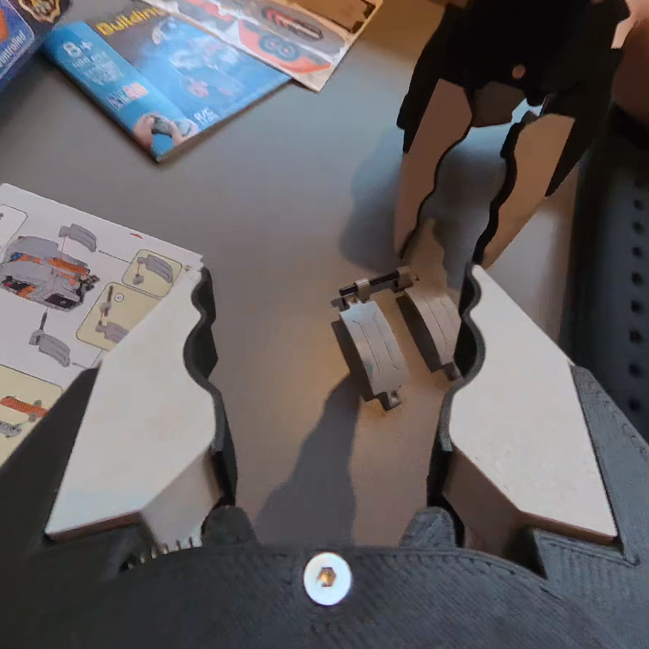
**Question:** From the camera's point of view, which is nearer: the sticker sheet at (265, 1) or the open instruction booklet at (19, 314)?
A: the open instruction booklet B: the sticker sheet
**Answer:** A

**Question:** Out of the assembly at (373, 345) and the blue booklet at (167, 78), which one is the farther away?
A: the blue booklet B: the assembly
**Answer:** A

**Question:** Could you tell me how far apart the open instruction booklet at (19, 314) and the sticker sheet at (265, 1) really are?
A: 1.2in B: 5.6in C: 11.7in D: 2.6in
**Answer:** C

**Question:** How far is the blue booklet at (167, 78) to the assembly at (373, 345)?
A: 6.4in B: 9.3in
**Answer:** B

**Question:** Would you say the point at (533, 250) sits under 5in away from the camera?
A: Yes B: No
**Answer:** B

**Question:** Need to know the nearer one: the point at (301, 94) or the point at (399, 332).
A: the point at (399, 332) B: the point at (301, 94)
**Answer:** A

